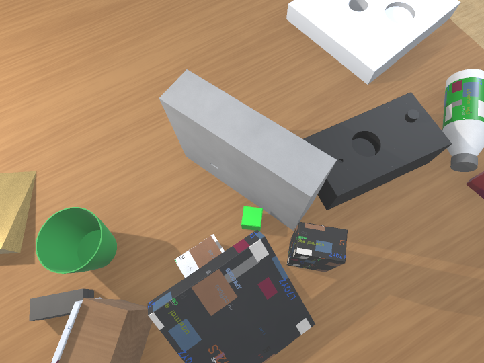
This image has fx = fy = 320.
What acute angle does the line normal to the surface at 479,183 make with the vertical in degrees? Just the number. 90
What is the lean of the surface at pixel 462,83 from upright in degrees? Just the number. 50
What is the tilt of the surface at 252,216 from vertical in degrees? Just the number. 90
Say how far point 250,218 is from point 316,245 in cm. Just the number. 11.2
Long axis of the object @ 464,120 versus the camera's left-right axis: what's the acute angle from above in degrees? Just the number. 74
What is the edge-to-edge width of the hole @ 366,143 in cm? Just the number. 3.7
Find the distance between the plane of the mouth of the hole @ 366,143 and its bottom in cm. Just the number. 2.0
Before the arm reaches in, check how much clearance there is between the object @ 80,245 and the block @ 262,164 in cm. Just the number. 13.9
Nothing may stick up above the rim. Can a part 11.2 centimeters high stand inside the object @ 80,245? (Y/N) N.
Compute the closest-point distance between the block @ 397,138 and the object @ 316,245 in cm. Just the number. 4.8
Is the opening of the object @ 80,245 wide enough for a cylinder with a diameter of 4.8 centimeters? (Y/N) Y.
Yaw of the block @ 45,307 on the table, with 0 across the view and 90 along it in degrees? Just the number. 11
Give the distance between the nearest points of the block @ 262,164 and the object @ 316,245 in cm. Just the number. 1.2
